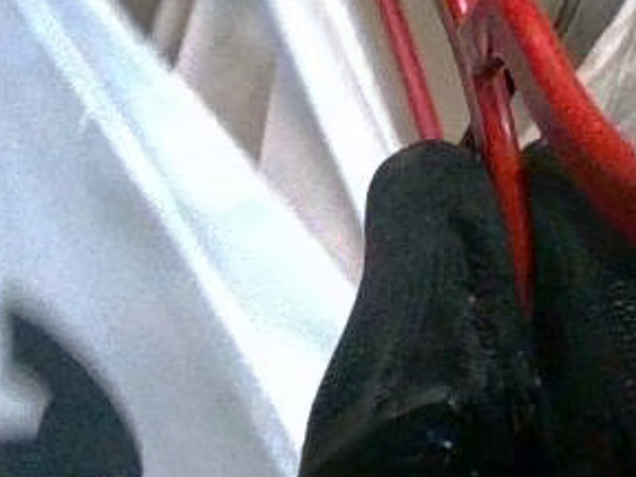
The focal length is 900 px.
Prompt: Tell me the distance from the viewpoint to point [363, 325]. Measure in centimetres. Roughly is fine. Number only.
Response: 7

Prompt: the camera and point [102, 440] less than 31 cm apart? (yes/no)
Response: Yes.

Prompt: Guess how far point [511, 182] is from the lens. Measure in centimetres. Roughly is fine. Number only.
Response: 8

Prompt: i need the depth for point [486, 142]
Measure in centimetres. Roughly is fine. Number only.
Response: 8

